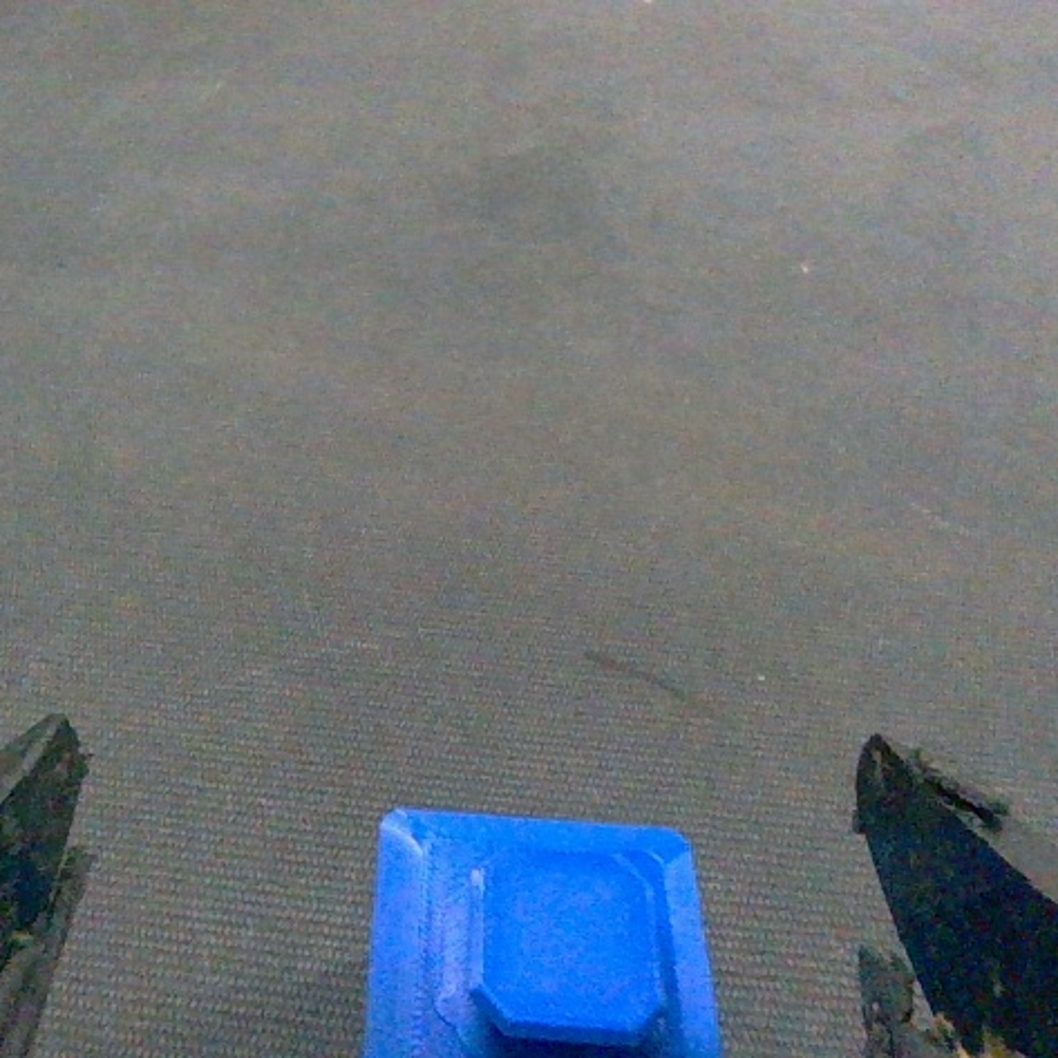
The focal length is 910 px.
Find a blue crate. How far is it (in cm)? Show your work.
Location: (540, 945)
Edge pixels: (372, 941), (703, 941)
Size in the image = 703 - 372 = 331 px
Physical size ≈ 4.0 cm
Depth = focal length * physical size / size in the image = 910 * 4.0 / 331 = 11.0 cm
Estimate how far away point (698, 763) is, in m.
0.218
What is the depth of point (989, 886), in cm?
8.1
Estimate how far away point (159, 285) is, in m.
0.367
